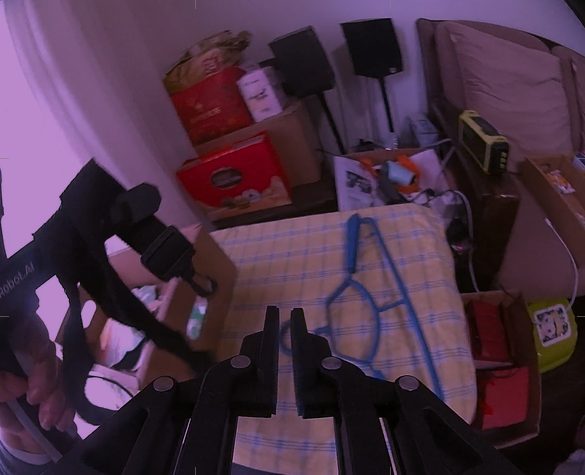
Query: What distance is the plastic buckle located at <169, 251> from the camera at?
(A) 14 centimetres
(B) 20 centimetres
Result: (A) 14 centimetres
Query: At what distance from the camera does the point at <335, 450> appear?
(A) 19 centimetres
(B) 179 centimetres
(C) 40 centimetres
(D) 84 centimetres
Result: (A) 19 centimetres
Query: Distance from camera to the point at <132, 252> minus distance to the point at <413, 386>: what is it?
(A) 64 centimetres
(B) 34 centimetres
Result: (B) 34 centimetres
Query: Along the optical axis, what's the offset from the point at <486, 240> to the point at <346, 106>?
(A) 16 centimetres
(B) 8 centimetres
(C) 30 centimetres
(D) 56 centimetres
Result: (D) 56 centimetres
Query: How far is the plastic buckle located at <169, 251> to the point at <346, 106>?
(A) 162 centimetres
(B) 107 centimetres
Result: (B) 107 centimetres
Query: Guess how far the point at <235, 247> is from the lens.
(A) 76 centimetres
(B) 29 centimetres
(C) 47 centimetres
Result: (C) 47 centimetres
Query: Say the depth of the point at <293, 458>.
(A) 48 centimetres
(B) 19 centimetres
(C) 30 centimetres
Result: (B) 19 centimetres
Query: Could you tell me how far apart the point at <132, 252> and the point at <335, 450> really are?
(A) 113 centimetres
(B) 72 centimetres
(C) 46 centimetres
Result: (C) 46 centimetres
